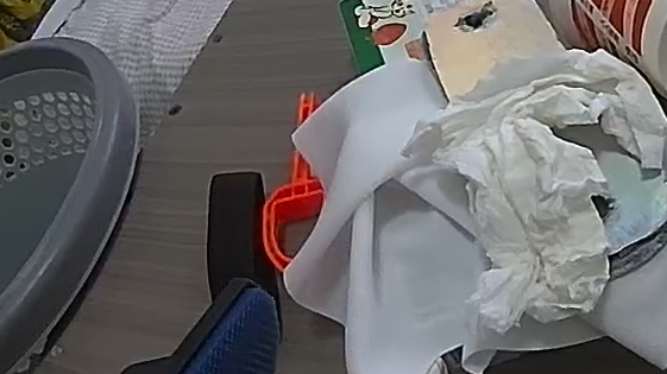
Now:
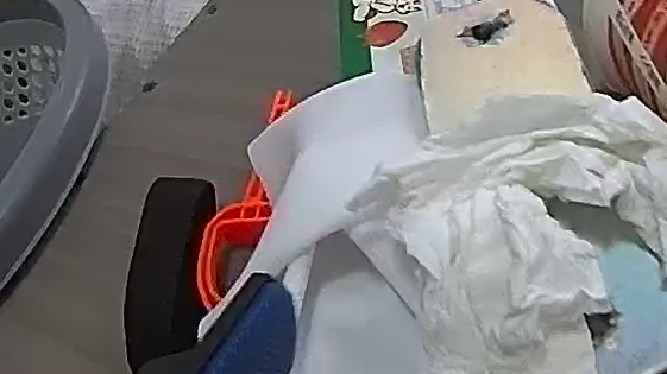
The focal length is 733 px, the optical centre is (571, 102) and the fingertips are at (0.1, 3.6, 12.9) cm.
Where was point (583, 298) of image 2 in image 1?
[591, 184]
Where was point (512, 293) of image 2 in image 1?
[541, 184]
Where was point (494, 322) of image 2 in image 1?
[530, 209]
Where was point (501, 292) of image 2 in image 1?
[531, 188]
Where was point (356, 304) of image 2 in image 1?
[412, 232]
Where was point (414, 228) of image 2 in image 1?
[459, 157]
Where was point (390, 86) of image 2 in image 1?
[405, 70]
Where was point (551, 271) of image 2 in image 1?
[565, 168]
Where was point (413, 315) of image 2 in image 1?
[460, 227]
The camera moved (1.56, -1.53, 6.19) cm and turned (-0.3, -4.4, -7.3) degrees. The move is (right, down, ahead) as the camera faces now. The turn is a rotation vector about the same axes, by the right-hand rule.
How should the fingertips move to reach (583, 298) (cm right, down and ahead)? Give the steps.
In image 1: (591, 184)
Lens distortion: small
Without the rotation = (591, 184) rotated by (0.3, 4.4, 7.3) degrees = (637, 186)
Shift in y = 186 - 298 = -112 px
Pixels from centre = 186 - 102 = 84 px
Depth = (focal length · move down - pixels from centre · move ahead) / shift = (733 · (-1.53) - 84 · 6.19) / (-112) = (-1121.49 - 519.96) / (-112) = -1641.45 / (-112) = 14.7 cm
Right of the camera = (x - centre x) · depth / focal length = (583 - 571) · 14.7 / 733 = 0.2 cm
Down from the camera = (y - centre y) · depth / focal length = (298 - 102) · 14.7 / 733 = 3.9 cm
Offset = (right, down, depth) - fingertips = (0.2, 3.9, 14.7) - (0.1, 3.6, 12.9) = (0.1, 0.3, 1.8) cm
Would the fingertips close on that exact spot? no
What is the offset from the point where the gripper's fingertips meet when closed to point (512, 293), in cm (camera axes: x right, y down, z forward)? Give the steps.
In image 1: (541, 184)
Lens distortion: small
Without the rotation = (541, 184) rotated by (0.3, 4.4, 7.3) degrees = (587, 179)
Shift in y = 179 - 293 = -114 px
Pixels from centre = 179 - 102 = 77 px
Depth = (focal length · move down - pixels from centre · move ahead) / shift = (733 · (-1.53) - 77 · 6.19) / (-114) = (-1121.49 - 476.63) / (-114) = -1598.12 / (-114) = 14.0 cm
Right of the camera = (x - centre x) · depth / focal length = (512 - 571) · 14.0 / 733 = -1.1 cm
Down from the camera = (y - centre y) · depth / focal length = (293 - 102) · 14.0 / 733 = 3.6 cm
Offset = (right, down, depth) - fingertips = (-1.1, 3.6, 14.0) - (0.1, 3.6, 12.9) = (-1.2, 0.0, 1.1) cm
Would the fingertips close on that exact spot? maybe
